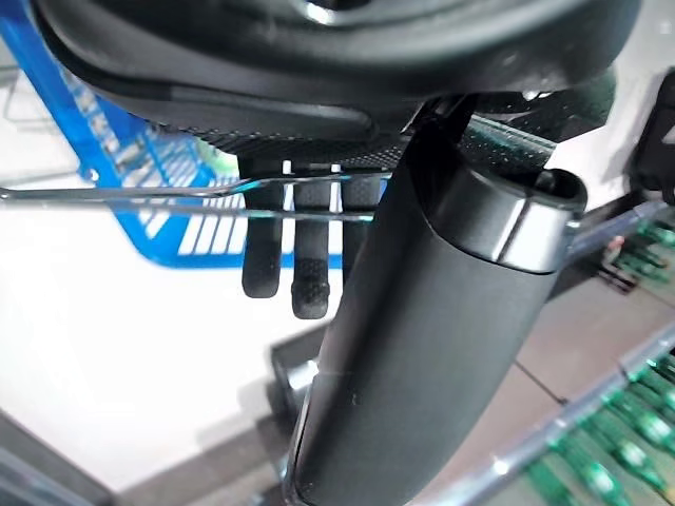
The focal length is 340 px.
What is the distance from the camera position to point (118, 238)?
2.202 ft

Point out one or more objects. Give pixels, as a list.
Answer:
- thin wire handle (128, 192)

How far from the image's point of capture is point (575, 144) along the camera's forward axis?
4.231 ft

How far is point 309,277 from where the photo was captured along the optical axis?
0.522 ft

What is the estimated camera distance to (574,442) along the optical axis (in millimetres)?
891

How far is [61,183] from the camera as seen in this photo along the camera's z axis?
57.7 cm
